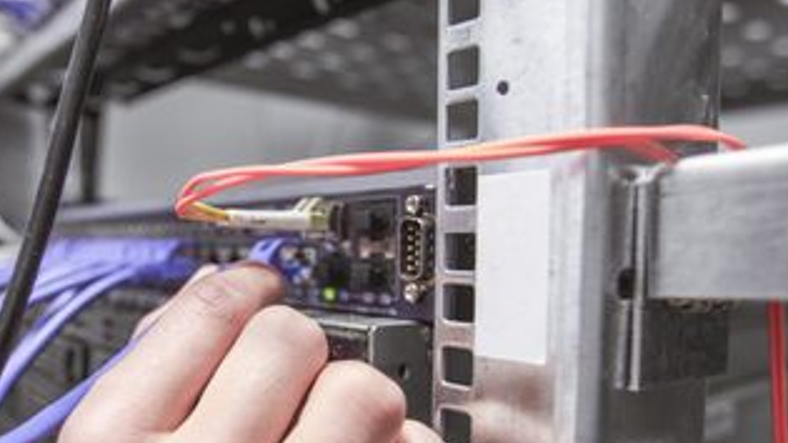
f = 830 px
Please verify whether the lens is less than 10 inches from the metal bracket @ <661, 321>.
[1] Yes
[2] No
[1]
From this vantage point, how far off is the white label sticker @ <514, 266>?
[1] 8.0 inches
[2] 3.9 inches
[1]
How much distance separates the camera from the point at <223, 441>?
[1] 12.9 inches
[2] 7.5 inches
[2]
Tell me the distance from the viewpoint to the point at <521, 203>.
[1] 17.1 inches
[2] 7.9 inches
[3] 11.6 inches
[2]
